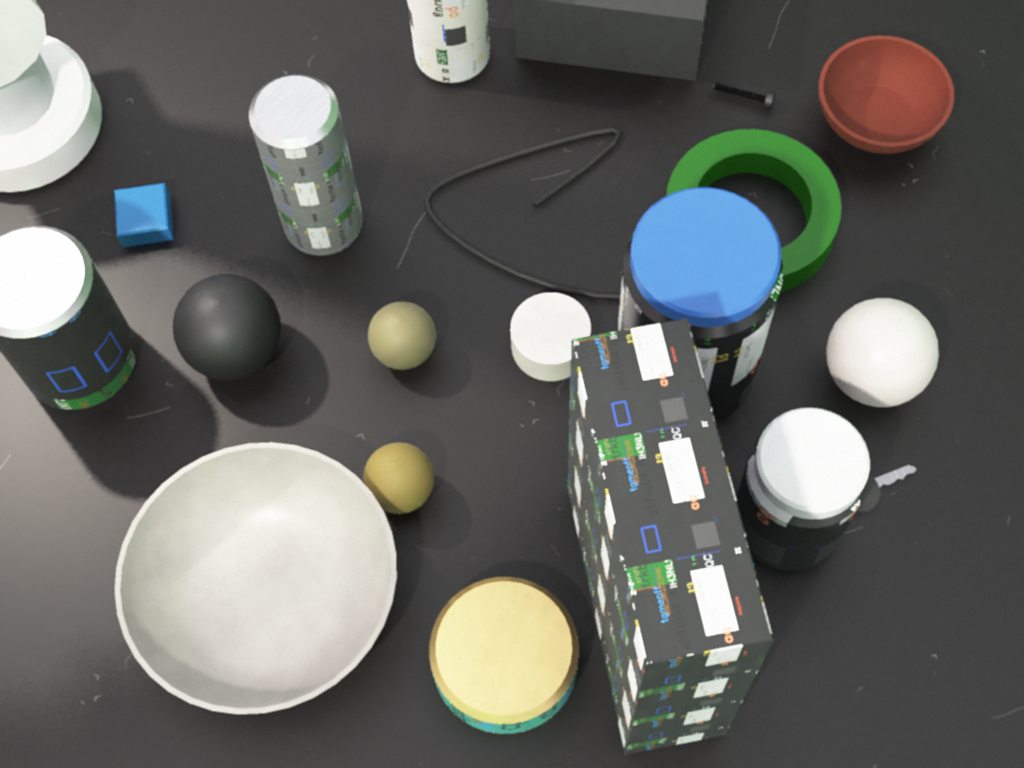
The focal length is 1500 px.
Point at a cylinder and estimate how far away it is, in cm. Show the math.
Position in the image: (547, 334)
Opposite edges: (527, 373), (565, 296)
Size in the image = √((565 - 527)² + (373 - 296)²) = 86 px
Real size ≈ 5.5 cm
Depth = focal length × real size / size in the image = 1500 × 5.5 / 86 = 95.9 cm
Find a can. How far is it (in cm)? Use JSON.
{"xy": [61, 320], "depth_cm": 86.1}
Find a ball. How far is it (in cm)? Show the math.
Position in the image: (399, 477)
Opposite edges: (379, 448), (420, 505)
Size in the image = √((420 - 379)² + (505 - 448)²) = 70 px
Real size ≈ 4.2 cm
Depth = focal length × real size / size in the image = 1500 × 4.2 / 70 = 90.0 cm
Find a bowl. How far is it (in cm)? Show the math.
Position in the image: (255, 578)
Opposite edges: (116, 578), (395, 578)
Size in the image = 395 - 116 = 279 px
Real size ≈ 16.0 cm
Depth = focal length × real size / size in the image = 1500 × 16.0 / 279 = 86.0 cm
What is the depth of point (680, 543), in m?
0.69
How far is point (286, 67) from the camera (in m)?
1.06
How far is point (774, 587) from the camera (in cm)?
89.6
